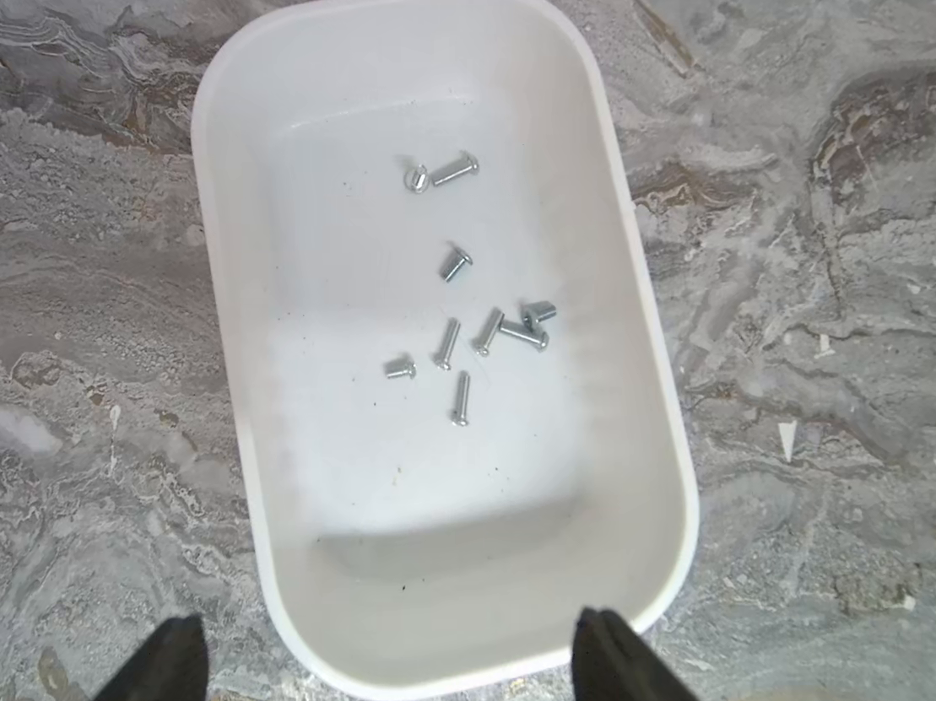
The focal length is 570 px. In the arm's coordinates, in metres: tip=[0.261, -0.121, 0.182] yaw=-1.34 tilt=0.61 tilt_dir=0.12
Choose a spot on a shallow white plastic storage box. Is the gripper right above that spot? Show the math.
Shallow white plastic storage box: pixel (440, 537)
Spot straight below the gripper: (362, 482)
Offset right in the image ≈ 0.036 m
Offset up in the image ≈ -0.024 m
Image right, in the arm's axes = (cos(yaw), sin(yaw)) = (cos(-1.34), sin(-1.34)) = (0.229, -0.973)
Image up, in the arm's axes = (-sin(yaw), cos(yaw)) = (0.973, 0.229)
Move = offset right · image right + offset up · image up = 0.036 · (0.229, -0.973) + (-0.024) · (0.973, 0.229) = (-0.015, -0.041) m
Target = tip + move = (0.261, -0.121) + (-0.015, -0.041) = (0.246, -0.162) m
Distance to move = √((-0.015)² + (-0.041)²) = 0.044 m
Lined up (within 0.02 m)? 0.044 ≥ 0.02, so no
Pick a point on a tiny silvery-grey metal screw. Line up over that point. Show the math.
Tiny silvery-grey metal screw: pixel (451, 171)
Spot straight below the gripper: (362, 482)
Offset right in the image ≈ 0.044 m
Offset up in the image ≈ 0.138 m
Image right, in the arm's axes = (cos(yaw), sin(yaw)) = (cos(-1.34), sin(-1.34)) = (0.229, -0.973)
Image up, in the arm's axes = (-sin(yaw), cos(yaw)) = (0.973, 0.229)
Move = offset right · image right + offset up · image up = 0.044 · (0.229, -0.973) + 0.138 · (0.973, 0.229) = (0.144, -0.011) m
Target = tip + move = (0.261, -0.121) + (0.144, -0.011) = (0.405, -0.132) m
Distance to move = √(0.144² + (-0.011)²) = 0.144 m
Already lined up (within 0.02 m)? 0.144 ≥ 0.02, so no
